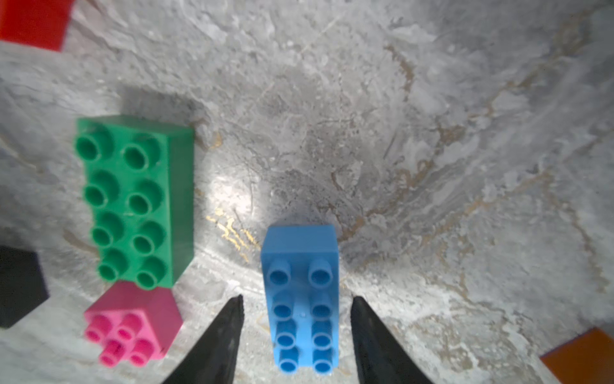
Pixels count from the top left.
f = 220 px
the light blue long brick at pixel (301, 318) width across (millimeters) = 29
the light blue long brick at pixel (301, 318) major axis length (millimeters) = 60
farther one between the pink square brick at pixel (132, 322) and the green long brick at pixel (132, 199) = pink square brick
